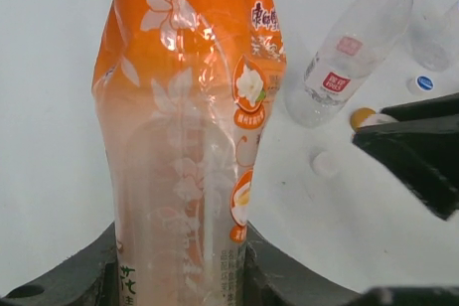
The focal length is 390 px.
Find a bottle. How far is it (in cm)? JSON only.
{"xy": [367, 32], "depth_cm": 37.4}
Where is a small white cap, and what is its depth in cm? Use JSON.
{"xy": [419, 85], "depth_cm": 55.4}
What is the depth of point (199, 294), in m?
0.090
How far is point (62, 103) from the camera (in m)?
0.472
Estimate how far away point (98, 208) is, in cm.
42.8
